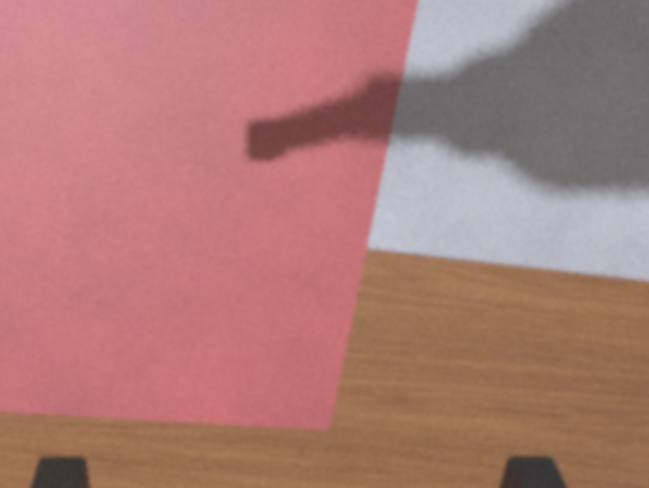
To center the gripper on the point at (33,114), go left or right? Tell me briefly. Measured against the claw, the point at (33,114) lies left.
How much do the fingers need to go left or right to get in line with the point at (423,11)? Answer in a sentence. The side offset from the fingertips to the point at (423,11) works out to 1.7 inches right.
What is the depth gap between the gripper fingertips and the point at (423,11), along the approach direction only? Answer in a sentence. Only counting the approach direction, the point at (423,11) is forward of the fingertip plane by 4.7 inches.
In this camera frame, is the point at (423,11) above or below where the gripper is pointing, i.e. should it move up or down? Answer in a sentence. Seen from the hand camera, aiming at the point at (423,11) calls for a shift up.
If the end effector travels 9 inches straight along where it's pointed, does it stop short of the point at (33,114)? no
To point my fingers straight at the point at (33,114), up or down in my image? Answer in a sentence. For the jaws to point directly at the point at (33,114), the camera frame direction is up.
